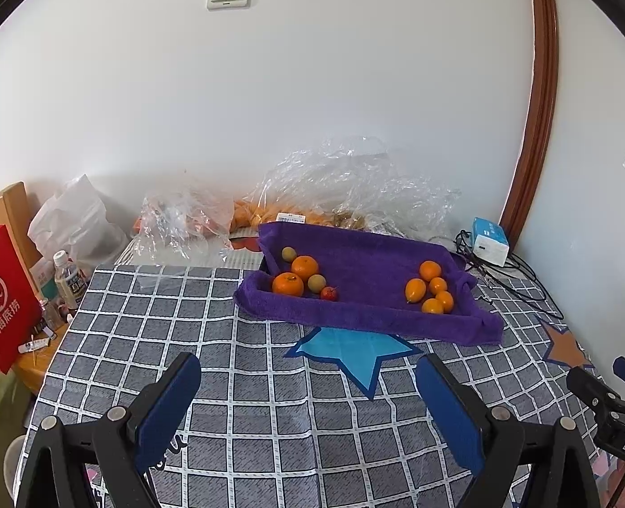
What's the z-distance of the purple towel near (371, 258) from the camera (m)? 0.494 metres.
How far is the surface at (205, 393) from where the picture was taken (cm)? 23.9 centimetres.
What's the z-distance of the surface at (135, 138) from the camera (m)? 0.497 metres.
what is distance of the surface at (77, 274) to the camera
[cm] 37.8 centimetres.
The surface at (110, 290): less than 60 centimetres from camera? Yes.
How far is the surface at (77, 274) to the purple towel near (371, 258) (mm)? 563 millimetres.
